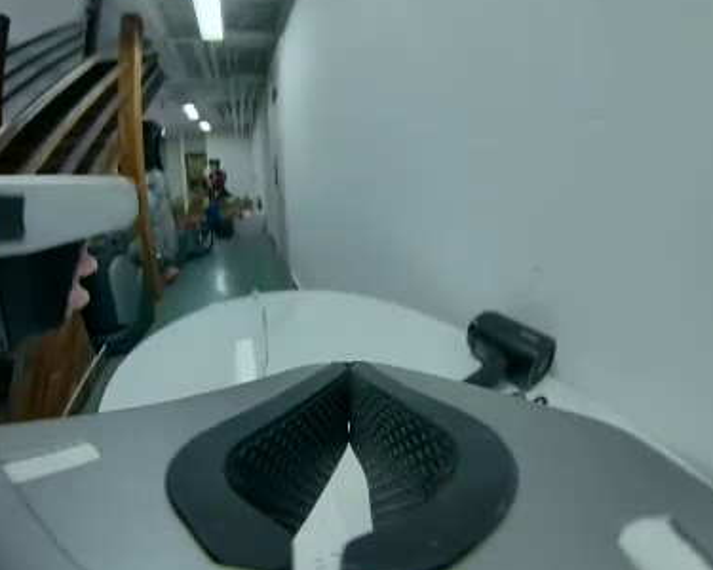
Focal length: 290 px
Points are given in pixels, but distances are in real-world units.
> What's the as-the-crow-flies distance from point (597, 211) to point (175, 132)?
14.5 feet
> closest to cam between point (597, 211) and point (175, 132)?
Point (597, 211) is in front.
> What is the depth value of point (229, 88)?
Roughly 10.0 feet from the viewpoint.
> please estimate depth for point (168, 266)
Close to 8.5 feet.
